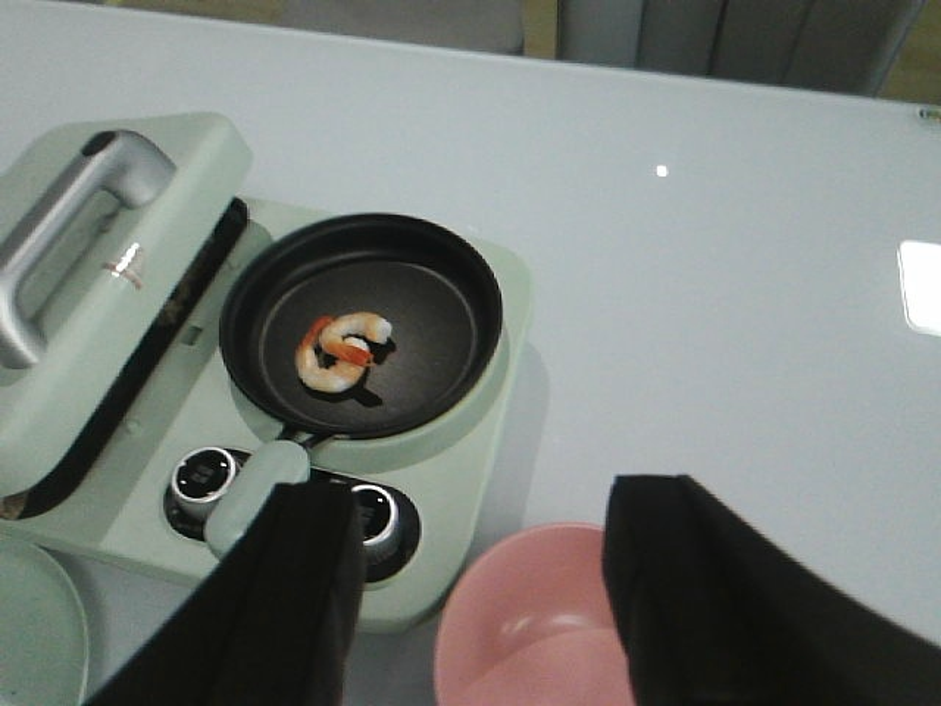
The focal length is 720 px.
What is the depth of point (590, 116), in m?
0.672
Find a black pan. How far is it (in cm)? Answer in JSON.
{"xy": [403, 268], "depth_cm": 47.6}
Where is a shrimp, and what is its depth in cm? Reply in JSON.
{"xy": [360, 324], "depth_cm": 43.1}
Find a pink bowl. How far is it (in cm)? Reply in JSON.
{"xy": [527, 636], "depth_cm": 35.6}
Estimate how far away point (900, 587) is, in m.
0.402
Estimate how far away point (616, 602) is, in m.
0.102
